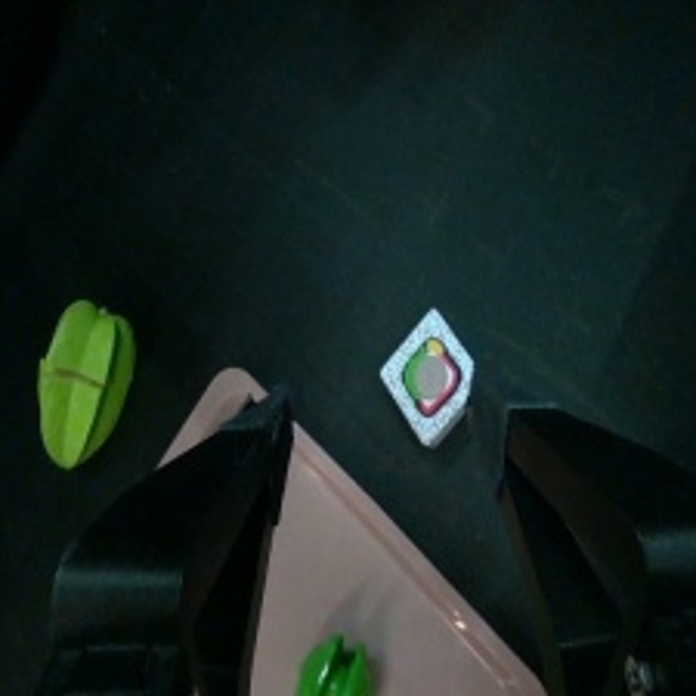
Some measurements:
the matte black table near (580, 168) depth (from camera) ... 0.25 meters
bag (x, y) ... not in this picture
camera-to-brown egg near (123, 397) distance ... not in frame
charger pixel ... no charger visible
